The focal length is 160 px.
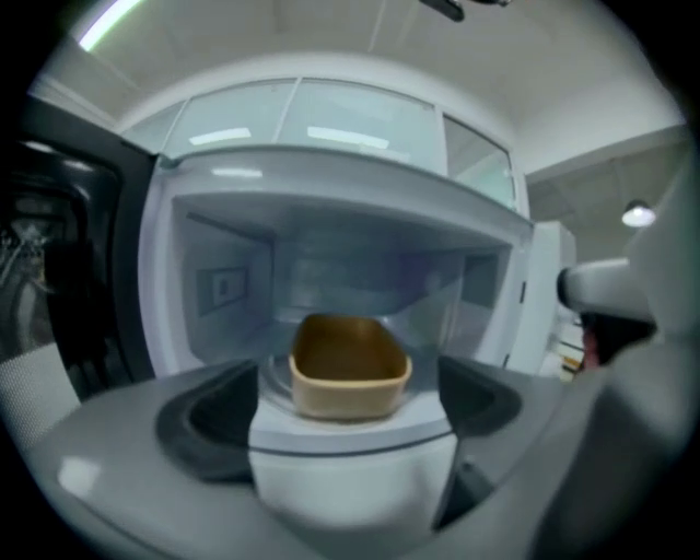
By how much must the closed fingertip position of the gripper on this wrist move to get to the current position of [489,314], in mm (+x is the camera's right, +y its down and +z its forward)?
(132, -19, 28)

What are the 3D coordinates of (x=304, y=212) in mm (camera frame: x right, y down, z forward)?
(-35, -52, 116)

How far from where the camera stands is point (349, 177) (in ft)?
0.280

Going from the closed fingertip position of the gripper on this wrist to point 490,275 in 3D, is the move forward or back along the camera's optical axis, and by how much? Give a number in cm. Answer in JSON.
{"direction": "forward", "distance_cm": 2.8}

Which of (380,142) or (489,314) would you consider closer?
(489,314)

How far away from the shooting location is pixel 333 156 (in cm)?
8.1

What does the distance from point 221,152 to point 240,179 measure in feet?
0.085

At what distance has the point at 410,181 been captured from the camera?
0.090 meters

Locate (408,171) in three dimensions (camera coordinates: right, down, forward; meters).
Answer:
(0.035, -0.068, 0.088)

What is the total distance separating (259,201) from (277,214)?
31 millimetres

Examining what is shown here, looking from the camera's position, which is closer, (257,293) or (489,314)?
(489,314)

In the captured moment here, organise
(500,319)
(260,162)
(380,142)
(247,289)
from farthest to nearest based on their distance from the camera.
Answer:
(380,142)
(247,289)
(500,319)
(260,162)

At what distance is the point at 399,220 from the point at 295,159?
0.078 metres

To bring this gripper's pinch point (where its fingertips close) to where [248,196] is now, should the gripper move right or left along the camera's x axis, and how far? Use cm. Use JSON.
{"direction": "left", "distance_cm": 7.0}

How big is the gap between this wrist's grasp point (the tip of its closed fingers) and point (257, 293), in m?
0.263

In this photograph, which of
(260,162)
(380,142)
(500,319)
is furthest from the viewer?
(380,142)

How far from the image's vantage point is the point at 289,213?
4.75 inches

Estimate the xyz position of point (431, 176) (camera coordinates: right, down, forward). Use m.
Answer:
(0.052, -0.068, 0.090)

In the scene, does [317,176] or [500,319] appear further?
[500,319]

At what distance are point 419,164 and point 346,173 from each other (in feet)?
3.753

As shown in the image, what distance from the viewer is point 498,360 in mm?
126

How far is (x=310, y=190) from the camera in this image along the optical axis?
8.4cm

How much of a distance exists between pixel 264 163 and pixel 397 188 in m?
0.080

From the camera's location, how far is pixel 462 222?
9.9 cm

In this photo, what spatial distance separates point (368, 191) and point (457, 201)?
0.064 meters

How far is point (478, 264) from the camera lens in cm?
15.4

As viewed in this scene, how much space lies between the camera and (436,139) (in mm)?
884
